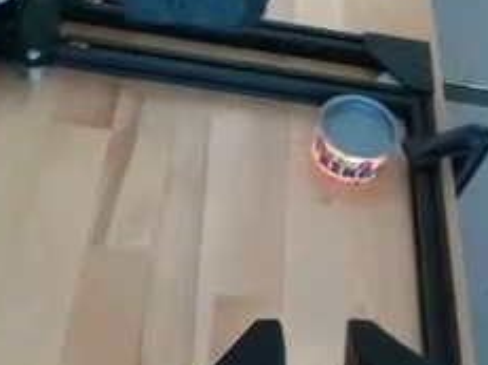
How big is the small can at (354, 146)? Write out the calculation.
Real size ≈ 7.2 cm
Edges: (346, 182), (365, 98)
Apparent size = √((365 - 346)² + (182 - 98)²) = 86 px
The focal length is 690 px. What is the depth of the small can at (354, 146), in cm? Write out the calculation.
Depth = focal length · real size / apparent size = 690 · 7.2 / 86 = 57.8 cm
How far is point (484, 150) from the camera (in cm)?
56.4
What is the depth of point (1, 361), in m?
0.43
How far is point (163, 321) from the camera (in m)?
0.46
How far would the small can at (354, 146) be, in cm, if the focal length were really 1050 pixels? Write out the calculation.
Depth = focal length · real size / apparent size = 1050 · 7.2 / 86 = 87.9 cm
